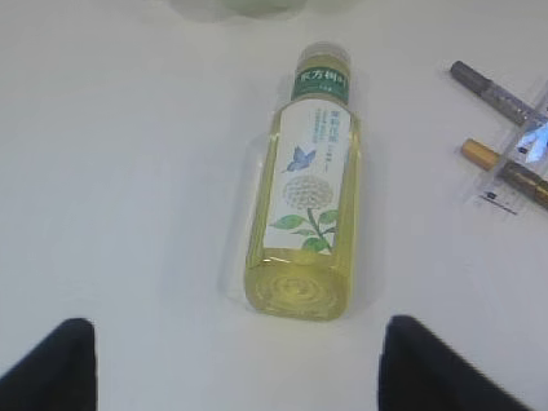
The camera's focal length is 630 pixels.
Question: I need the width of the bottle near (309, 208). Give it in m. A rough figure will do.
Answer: 0.06 m

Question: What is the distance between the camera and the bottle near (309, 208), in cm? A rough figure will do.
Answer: 36 cm

